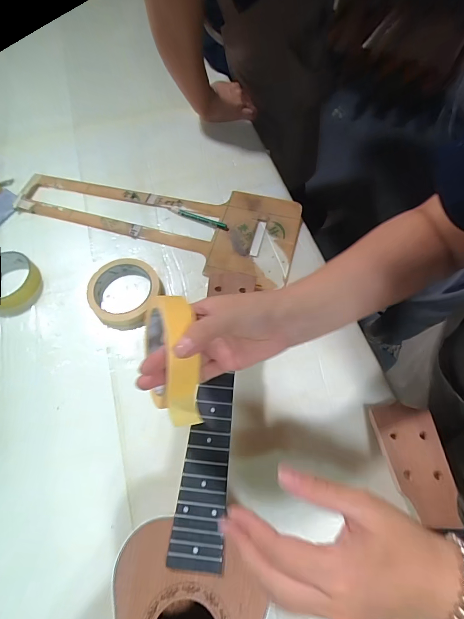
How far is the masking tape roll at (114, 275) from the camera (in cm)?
47.4
